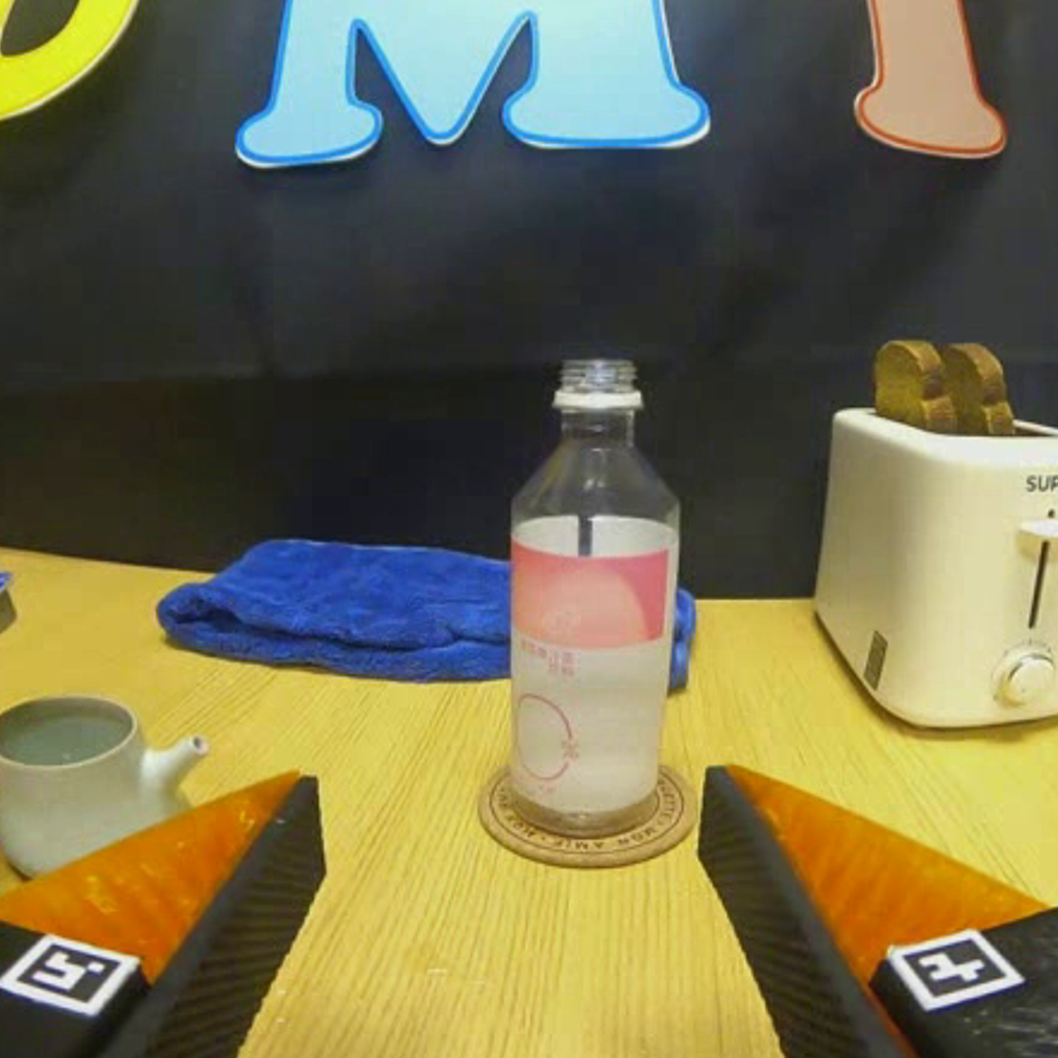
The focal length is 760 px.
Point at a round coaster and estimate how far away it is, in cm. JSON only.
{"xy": [615, 850], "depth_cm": 23.6}
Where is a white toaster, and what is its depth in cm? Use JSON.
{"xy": [968, 514], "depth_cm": 28.2}
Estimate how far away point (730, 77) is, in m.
0.470
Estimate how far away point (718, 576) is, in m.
0.528
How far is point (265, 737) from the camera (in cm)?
32.2
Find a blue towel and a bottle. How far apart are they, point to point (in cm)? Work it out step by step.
Blue towel: at (317, 603), depth ≈ 41.9 cm
Bottle: at (593, 507), depth ≈ 22.6 cm
Gap across the image ≈ 15.6 cm
Depth gap = 41.9 - 22.6 = 19.3 cm
Total distance = √(gap across the image² + depth gap²) = √(15.6² + 19.3²) = 24.8 cm
